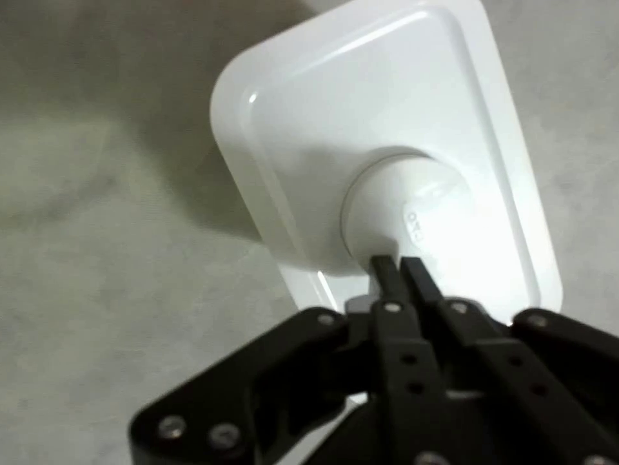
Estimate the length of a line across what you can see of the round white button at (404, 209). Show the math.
True size ≈ 5.0 cm
Opposite edges: (342, 214), (473, 204)
Size in the image = √((473 - 342)² + (214 - 204)²) = 131 px
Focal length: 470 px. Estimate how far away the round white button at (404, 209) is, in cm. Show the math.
Depth = focal length × true size / size in the image = 470 × 5.0 / 131 = 17.9 cm
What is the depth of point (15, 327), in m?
0.345
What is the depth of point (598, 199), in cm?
37.4
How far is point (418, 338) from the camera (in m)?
0.107
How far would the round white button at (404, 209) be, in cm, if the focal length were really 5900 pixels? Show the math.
Depth = focal length × true size / size in the image = 5900 × 5.0 / 131 = 225.2 cm
